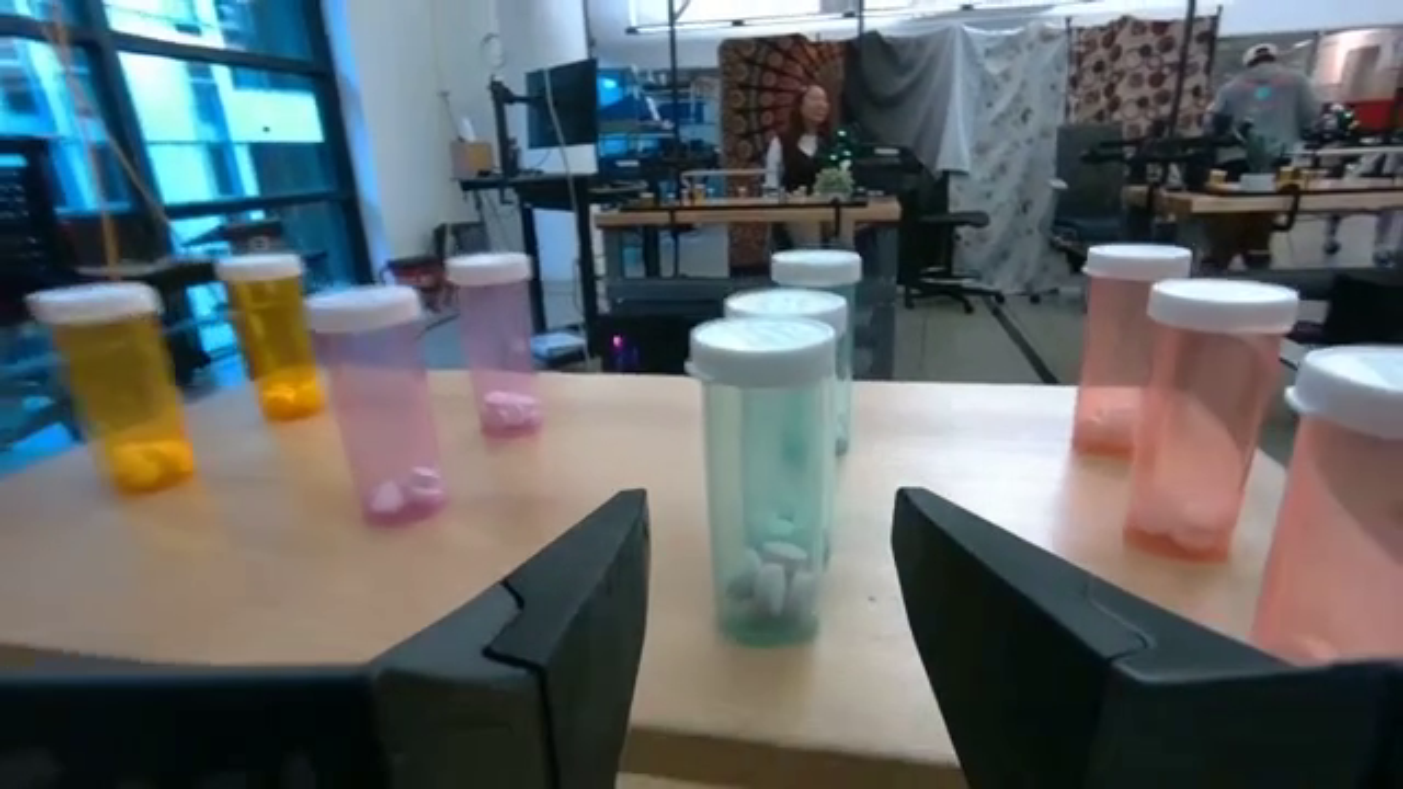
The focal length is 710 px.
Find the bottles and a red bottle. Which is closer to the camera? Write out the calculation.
Bottles: at (768, 496), depth ≈ 13.1 cm
Red bottle: at (1347, 518), depth ≈ 10.2 cm
Comparison: 10.2 < 13.1
Closer to the camera: red bottle
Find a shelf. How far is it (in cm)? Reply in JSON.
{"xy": [288, 573], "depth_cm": 17.4}
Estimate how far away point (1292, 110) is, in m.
3.176
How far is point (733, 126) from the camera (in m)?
4.834
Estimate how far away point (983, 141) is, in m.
4.688
